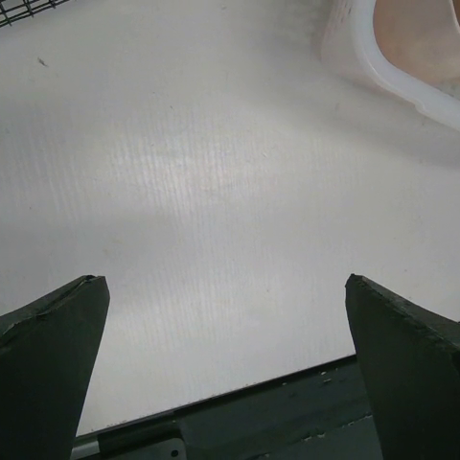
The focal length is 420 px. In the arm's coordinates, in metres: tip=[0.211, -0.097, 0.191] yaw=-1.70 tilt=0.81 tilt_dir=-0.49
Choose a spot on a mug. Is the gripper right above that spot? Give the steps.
Mug: pixel (442, 43)
Where the gripper would land: (146, 231)
Offset right in the image ≈ 0.183 m
Offset up in the image ≈ 0.129 m
Image right, in the arm's axes = (cos(yaw), sin(yaw)) = (cos(-1.70), sin(-1.70)) = (-0.129, -0.992)
Image up, in the arm's axes = (-sin(yaw), cos(yaw)) = (0.992, -0.129)
Move = offset right × image right + offset up × image up = 0.183 × (-0.129, -0.992) + 0.129 × (0.992, -0.129) = (0.104, -0.198) m
Goal = tip + move = (0.211, -0.097) + (0.104, -0.198) = (0.315, -0.295) m
Distance to move = √(0.104² + (-0.198)²) = 0.224 m
Lined up (within 0.02 m)? 0.224 ≥ 0.02, so no
